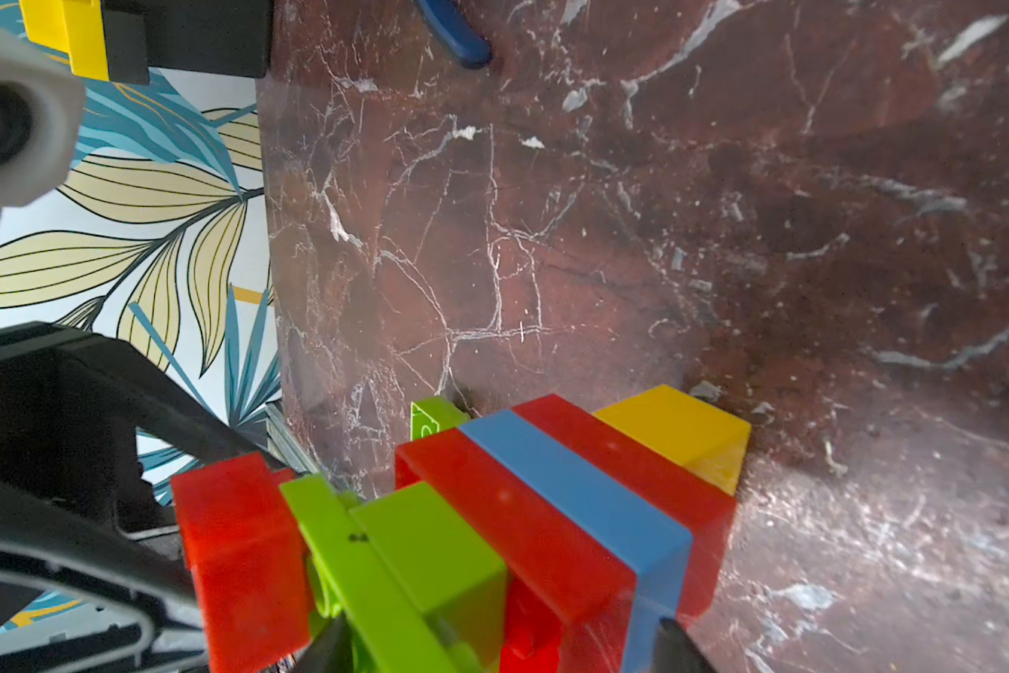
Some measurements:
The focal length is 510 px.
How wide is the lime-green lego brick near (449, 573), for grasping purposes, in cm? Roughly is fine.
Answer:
2 cm
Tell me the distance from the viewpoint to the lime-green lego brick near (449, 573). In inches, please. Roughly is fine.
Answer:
4 in
